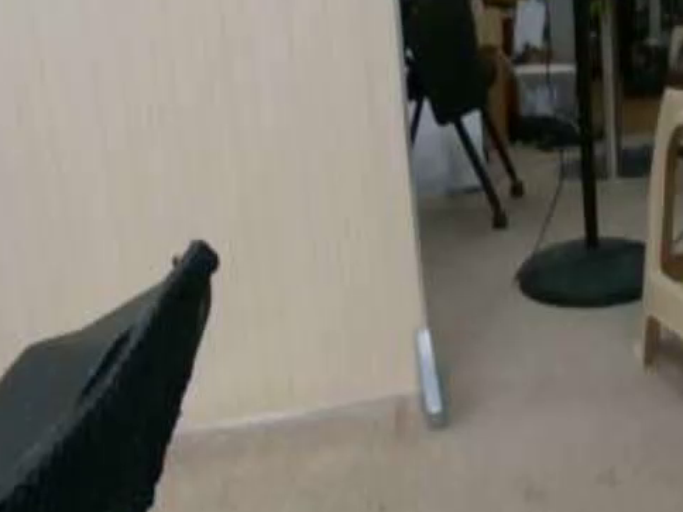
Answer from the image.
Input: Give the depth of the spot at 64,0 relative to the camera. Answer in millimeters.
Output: 1269 millimeters.
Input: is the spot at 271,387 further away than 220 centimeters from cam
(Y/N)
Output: N.
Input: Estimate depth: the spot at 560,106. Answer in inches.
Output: 130.5 inches.
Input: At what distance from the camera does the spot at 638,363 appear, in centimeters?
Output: 129.0 centimeters.
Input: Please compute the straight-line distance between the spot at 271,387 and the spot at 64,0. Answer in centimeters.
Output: 61.9 centimeters.
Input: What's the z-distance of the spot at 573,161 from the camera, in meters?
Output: 2.941 meters.
